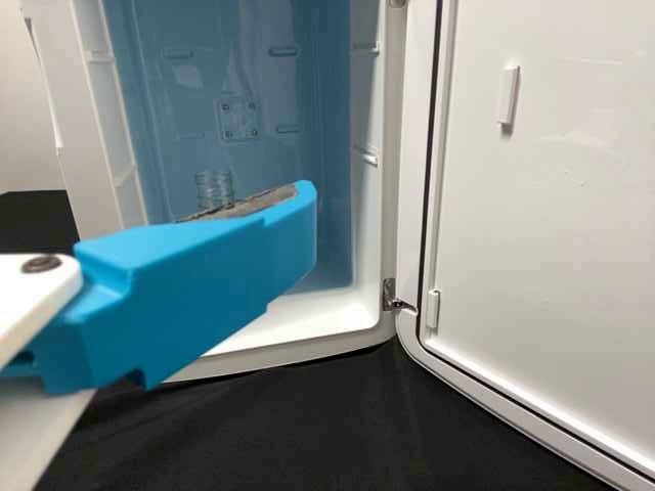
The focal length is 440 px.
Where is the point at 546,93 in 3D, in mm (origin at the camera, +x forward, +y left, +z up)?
(261, -129, 89)

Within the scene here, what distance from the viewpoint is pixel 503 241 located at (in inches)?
12.15

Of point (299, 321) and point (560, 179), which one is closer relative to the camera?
point (560, 179)

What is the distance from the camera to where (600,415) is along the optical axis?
285 millimetres

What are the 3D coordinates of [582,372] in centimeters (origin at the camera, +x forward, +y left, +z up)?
(28.6, -16.5, -8.0)

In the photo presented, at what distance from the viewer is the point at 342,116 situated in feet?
1.50

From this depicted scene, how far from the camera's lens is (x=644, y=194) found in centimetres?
23.3

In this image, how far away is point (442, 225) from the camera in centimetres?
34.8

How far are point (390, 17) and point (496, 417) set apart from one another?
12.41 inches

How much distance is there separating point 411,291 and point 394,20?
21.4 centimetres

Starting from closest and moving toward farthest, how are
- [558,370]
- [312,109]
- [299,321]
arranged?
[558,370]
[299,321]
[312,109]

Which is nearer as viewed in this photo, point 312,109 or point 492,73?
point 492,73

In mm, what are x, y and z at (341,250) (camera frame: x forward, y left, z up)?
(522, -21, -4)

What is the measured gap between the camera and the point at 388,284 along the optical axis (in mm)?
412

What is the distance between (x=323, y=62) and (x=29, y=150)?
0.76 metres

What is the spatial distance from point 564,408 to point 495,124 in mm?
196

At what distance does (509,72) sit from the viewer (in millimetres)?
275

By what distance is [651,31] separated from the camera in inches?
8.40

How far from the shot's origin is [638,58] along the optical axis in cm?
22.1

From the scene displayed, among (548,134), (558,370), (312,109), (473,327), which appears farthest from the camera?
(312,109)

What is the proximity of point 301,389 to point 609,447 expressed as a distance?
0.23 meters

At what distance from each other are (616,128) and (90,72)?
0.32 metres

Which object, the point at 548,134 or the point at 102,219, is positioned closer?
the point at 548,134
